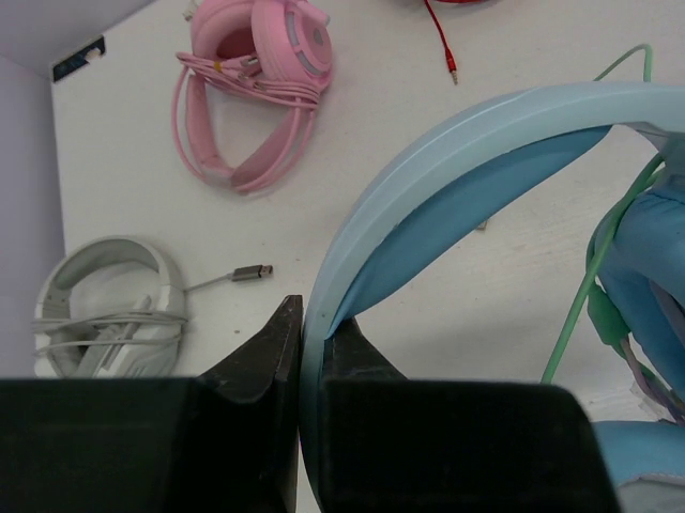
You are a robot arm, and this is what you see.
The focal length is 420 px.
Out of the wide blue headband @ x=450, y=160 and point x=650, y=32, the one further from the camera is point x=650, y=32.
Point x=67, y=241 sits 58.3 cm from the camera.
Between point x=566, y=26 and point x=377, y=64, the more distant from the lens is point x=377, y=64.
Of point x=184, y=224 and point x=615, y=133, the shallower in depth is point x=615, y=133.
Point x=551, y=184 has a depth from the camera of 37.7 cm.
